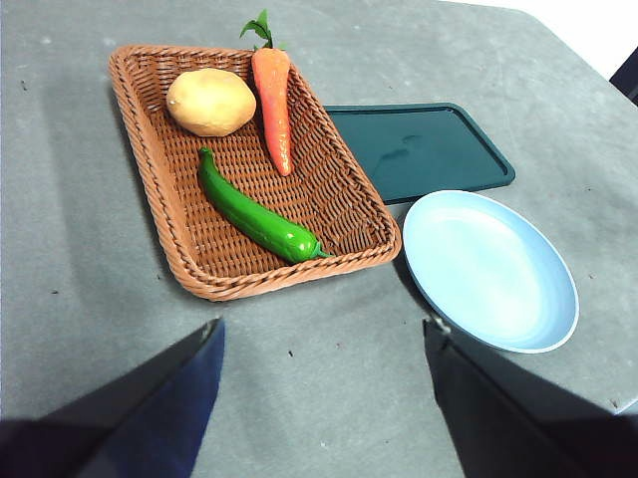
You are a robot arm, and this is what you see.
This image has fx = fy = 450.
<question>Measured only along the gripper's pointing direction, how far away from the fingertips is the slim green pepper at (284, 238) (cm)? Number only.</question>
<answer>23.3</answer>
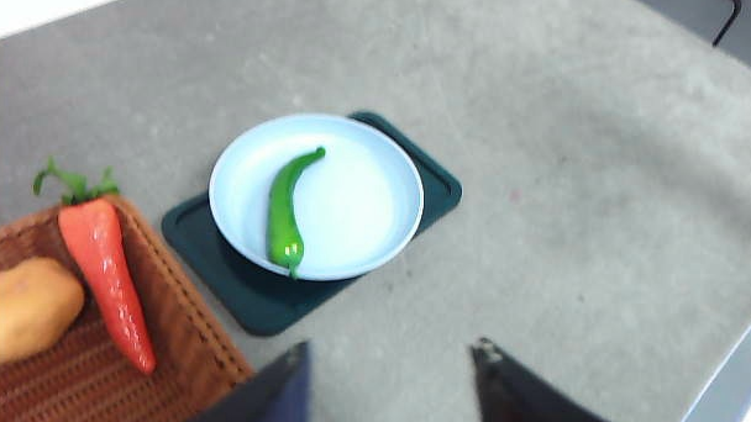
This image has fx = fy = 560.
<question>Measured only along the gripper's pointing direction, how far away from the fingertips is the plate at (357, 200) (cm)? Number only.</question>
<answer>42.9</answer>
